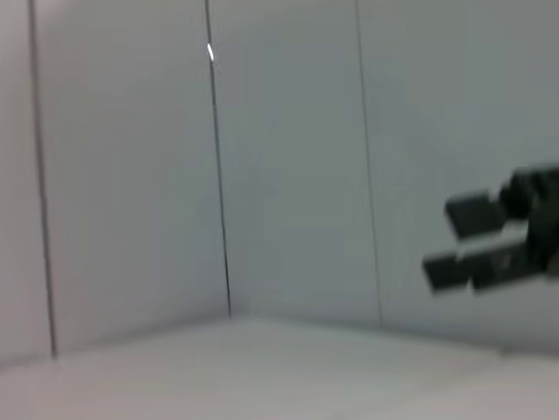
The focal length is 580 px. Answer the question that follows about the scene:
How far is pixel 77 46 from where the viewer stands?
1.037 m

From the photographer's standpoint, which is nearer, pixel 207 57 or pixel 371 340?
pixel 371 340

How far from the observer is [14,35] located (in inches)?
38.13

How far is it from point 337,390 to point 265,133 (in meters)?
0.654

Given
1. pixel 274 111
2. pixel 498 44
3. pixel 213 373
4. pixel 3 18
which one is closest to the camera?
pixel 213 373

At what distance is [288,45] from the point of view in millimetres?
1092

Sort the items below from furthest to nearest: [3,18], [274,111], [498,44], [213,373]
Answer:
[274,111]
[3,18]
[498,44]
[213,373]

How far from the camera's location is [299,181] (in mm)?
1082

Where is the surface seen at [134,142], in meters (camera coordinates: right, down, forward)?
(-0.269, -0.126, 1.094)

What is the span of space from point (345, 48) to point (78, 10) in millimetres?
474

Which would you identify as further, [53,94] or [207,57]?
[207,57]

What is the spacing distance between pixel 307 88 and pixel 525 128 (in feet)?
1.343

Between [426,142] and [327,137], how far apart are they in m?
0.202

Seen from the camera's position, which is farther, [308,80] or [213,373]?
[308,80]

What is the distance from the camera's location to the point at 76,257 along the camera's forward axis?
100.4 cm

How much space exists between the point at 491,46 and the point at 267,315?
58.7 centimetres

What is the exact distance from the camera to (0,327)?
3.004 ft

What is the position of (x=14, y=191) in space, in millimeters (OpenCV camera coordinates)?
(-425, -29, 947)

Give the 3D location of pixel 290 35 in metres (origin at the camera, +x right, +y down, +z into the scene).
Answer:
(0.020, -0.323, 1.088)

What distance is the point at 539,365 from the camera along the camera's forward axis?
58.6cm

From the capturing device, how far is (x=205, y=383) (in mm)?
650

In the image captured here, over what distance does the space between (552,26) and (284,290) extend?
62.6 centimetres

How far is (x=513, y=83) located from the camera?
795 mm
